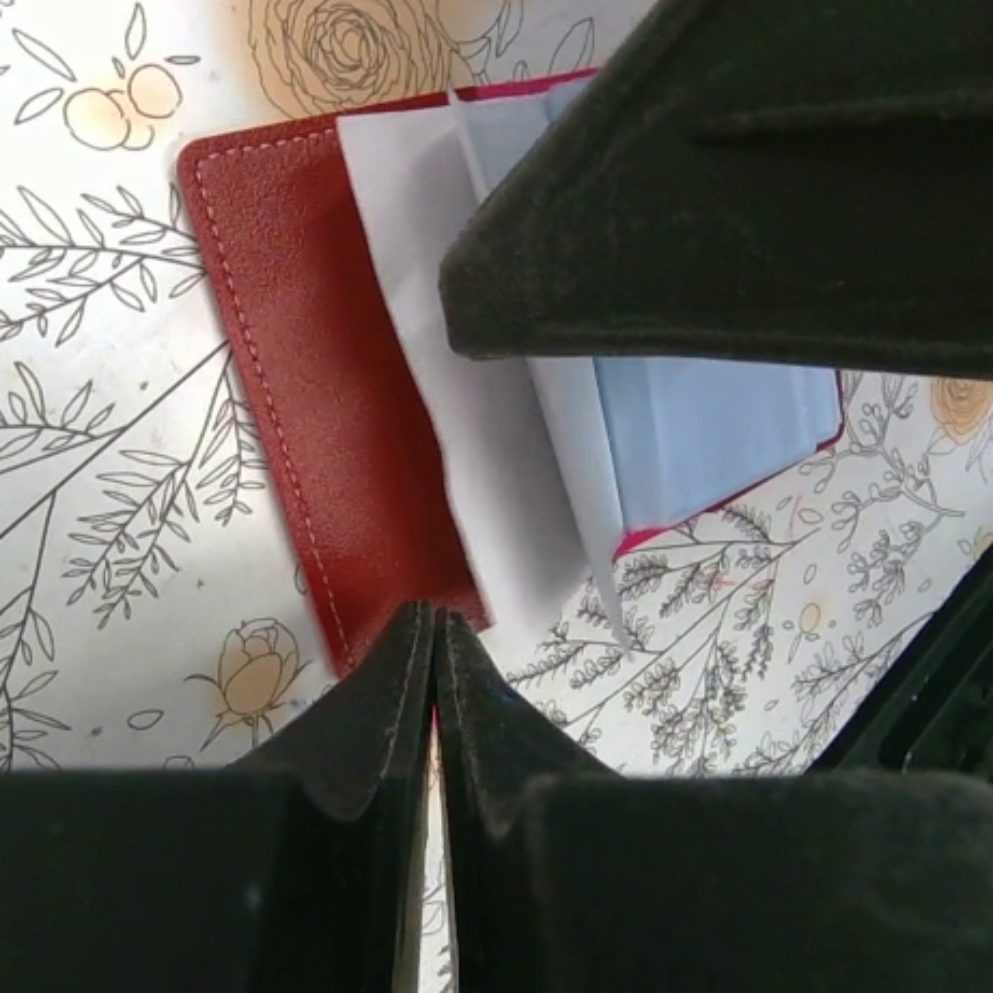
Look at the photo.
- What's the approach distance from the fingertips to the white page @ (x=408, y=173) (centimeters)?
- 6.6 centimeters.
